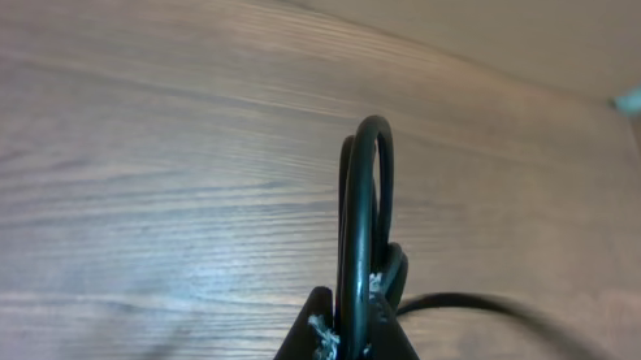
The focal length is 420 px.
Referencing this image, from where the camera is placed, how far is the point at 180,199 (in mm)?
427

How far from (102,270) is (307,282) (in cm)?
18.9

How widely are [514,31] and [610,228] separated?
37.9 cm

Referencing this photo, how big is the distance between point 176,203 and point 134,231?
4.4 cm

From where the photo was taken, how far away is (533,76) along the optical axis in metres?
0.722

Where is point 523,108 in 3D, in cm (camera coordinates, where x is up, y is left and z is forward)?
(12.3, -34.9, 69.3)

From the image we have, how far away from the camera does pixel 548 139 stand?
69.2cm

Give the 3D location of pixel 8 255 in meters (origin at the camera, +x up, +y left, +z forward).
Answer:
(-0.060, 0.249, 0.361)

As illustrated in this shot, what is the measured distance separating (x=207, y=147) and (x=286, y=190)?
0.095 meters

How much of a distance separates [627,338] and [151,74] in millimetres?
757

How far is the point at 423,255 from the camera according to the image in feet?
1.695

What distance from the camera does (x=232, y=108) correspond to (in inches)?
18.88

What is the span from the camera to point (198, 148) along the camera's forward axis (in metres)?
0.450

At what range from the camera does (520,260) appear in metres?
0.578

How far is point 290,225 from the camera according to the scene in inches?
18.20

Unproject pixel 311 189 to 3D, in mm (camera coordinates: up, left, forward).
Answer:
(-10, 9, 486)

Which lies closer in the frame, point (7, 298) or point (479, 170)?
point (7, 298)

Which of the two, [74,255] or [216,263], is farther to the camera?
[216,263]

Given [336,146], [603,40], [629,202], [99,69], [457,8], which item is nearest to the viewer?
[99,69]

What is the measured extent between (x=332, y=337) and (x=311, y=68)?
498 millimetres

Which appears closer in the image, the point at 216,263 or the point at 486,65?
the point at 216,263

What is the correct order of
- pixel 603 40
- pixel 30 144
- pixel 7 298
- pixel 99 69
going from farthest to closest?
pixel 603 40
pixel 99 69
pixel 30 144
pixel 7 298

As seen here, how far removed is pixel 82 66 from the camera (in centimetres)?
43.0
